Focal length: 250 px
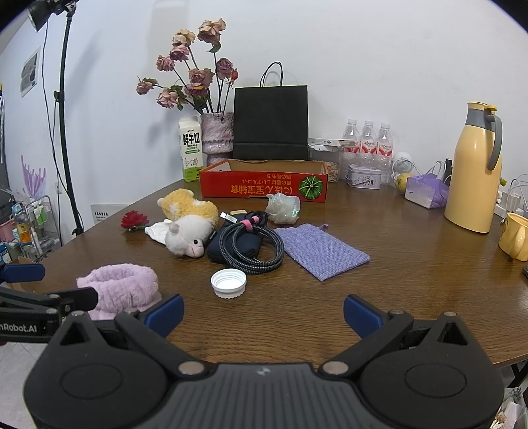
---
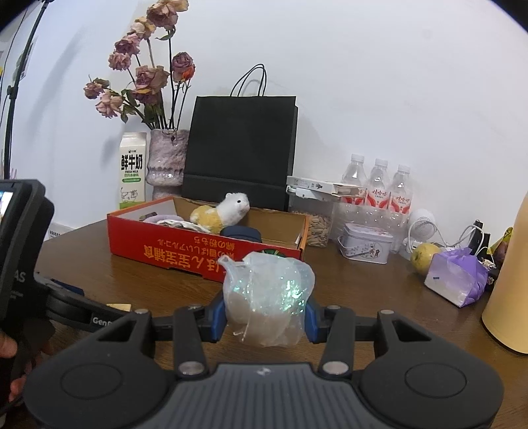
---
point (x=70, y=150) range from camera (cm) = 78
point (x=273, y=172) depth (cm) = 51
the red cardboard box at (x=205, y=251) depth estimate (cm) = 33
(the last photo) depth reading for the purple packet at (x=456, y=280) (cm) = 33
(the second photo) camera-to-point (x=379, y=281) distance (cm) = 40
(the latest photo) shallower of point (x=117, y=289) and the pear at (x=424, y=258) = point (x=117, y=289)
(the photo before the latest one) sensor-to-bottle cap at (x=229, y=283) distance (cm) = 27
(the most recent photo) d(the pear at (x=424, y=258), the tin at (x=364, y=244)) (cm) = 14
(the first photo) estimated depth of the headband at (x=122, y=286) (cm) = 21
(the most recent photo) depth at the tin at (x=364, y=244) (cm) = 49
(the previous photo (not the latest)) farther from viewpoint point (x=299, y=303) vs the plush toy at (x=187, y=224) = plush toy at (x=187, y=224)
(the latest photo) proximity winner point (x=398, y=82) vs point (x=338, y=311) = point (x=338, y=311)
